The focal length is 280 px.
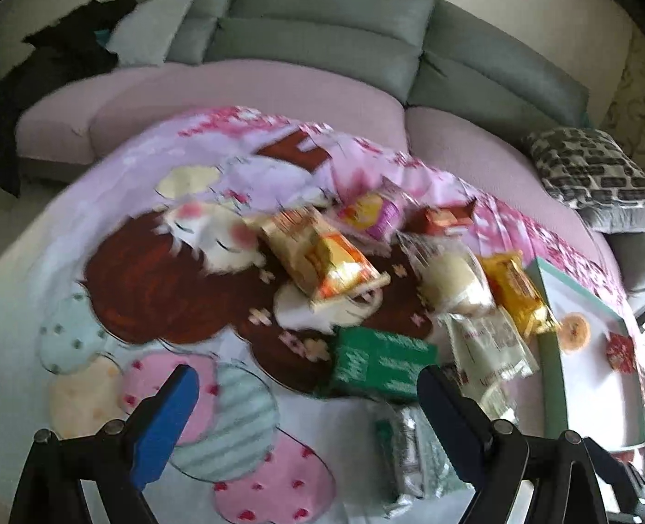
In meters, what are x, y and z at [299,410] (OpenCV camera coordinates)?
(-0.013, 0.087, 0.149)

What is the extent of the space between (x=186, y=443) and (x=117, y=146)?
0.678 metres

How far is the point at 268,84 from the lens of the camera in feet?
1.880

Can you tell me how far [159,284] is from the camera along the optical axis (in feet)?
0.579

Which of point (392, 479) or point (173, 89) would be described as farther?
point (173, 89)

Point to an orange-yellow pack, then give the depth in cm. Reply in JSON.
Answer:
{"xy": [331, 259], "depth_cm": 18.3}

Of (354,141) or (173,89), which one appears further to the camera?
(173,89)

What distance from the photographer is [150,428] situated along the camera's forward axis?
62 millimetres

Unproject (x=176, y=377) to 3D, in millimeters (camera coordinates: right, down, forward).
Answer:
(-55, 43, 90)

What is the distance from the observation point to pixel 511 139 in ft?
2.561

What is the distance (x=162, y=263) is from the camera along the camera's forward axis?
18.8 centimetres

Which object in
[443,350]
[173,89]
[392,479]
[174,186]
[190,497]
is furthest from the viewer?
[173,89]

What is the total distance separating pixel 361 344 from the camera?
0.540 ft

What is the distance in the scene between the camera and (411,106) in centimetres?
86.4

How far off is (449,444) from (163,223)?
0.244m

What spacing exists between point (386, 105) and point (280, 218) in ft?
2.146

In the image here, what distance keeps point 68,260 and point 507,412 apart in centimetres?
36.5

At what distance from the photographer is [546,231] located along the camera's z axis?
0.400 metres

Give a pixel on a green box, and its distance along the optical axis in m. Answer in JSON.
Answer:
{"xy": [381, 363], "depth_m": 0.158}
